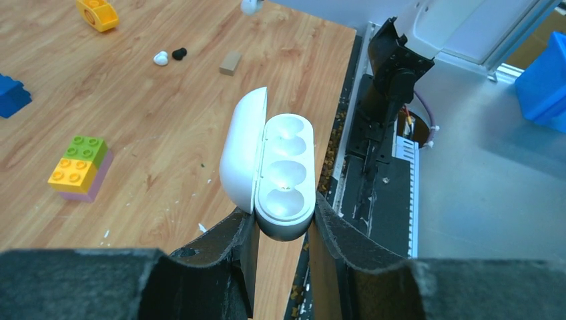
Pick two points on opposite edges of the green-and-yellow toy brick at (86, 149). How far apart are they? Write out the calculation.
Physical size ~ 2.8 cm
Edges: (83, 160), (90, 137)
Size in the image = sqrt((90 - 83)**2 + (160 - 137)**2) = 24 px
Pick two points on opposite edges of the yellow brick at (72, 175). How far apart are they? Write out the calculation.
Physical size ~ 3.5 cm
Edges: (70, 192), (75, 159)
Size in the image = sqrt((75 - 70)**2 + (192 - 159)**2) = 33 px
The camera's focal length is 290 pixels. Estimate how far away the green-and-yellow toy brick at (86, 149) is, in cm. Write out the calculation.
Depth = focal length * physical size / size in the image = 290 * 2.8 / 24 = 33.8 cm
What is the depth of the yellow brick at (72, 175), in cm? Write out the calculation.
Depth = focal length * physical size / size in the image = 290 * 3.5 / 33 = 30.8 cm
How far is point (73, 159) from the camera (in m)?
0.311
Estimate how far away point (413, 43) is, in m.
0.351
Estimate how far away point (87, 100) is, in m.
0.405
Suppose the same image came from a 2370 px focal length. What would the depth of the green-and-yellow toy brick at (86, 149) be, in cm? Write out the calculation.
Depth = focal length * physical size / size in the image = 2370 * 2.8 / 24 = 276.5 cm
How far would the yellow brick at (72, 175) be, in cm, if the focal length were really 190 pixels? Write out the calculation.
Depth = focal length * physical size / size in the image = 190 * 3.5 / 33 = 20.2 cm
